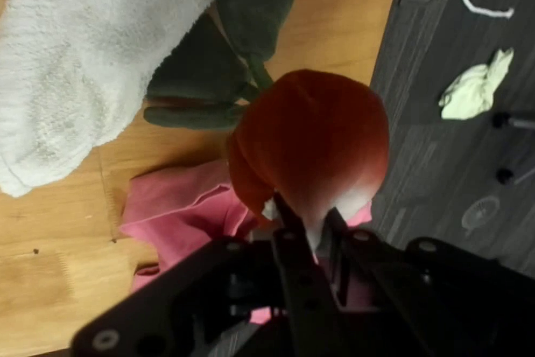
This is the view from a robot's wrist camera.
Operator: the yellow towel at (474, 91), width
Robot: Something like 264 mm.
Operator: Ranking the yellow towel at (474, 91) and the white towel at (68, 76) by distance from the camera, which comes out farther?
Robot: That would be the yellow towel.
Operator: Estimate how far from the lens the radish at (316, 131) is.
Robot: The radish at (316, 131) sits about 153 mm away.
